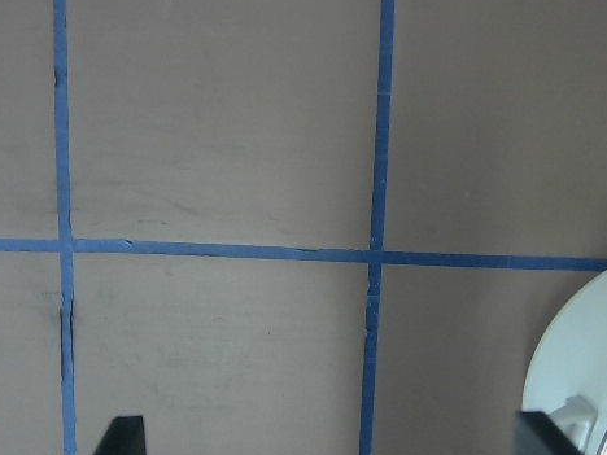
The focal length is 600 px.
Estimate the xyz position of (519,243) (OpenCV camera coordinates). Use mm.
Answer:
(160, 11, 452)

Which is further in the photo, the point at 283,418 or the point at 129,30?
the point at 283,418

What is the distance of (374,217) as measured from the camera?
452 millimetres

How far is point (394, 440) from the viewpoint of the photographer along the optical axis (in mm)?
481

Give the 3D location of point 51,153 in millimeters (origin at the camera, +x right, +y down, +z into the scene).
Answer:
(-193, -57, 451)

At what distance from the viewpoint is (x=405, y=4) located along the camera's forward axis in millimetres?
425

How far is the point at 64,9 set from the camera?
0.432m

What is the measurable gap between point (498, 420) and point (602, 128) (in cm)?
23.2

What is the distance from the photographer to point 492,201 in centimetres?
44.8

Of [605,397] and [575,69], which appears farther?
[575,69]

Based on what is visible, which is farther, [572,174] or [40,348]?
[40,348]

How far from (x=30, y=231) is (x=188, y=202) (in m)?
0.128

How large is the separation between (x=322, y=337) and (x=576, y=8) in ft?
0.987

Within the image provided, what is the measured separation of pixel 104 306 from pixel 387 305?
0.725 ft

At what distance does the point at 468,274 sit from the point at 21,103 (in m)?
0.363

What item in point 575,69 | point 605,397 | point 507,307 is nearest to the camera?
point 605,397

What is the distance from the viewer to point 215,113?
0.442m

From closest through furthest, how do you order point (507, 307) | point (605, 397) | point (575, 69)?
point (605, 397)
point (575, 69)
point (507, 307)

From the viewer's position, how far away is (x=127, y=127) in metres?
0.446

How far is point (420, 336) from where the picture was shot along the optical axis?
0.466 meters

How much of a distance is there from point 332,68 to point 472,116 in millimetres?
107

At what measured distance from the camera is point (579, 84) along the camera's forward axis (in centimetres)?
43.2

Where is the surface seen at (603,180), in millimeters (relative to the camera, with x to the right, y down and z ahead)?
(217, -34, 443)
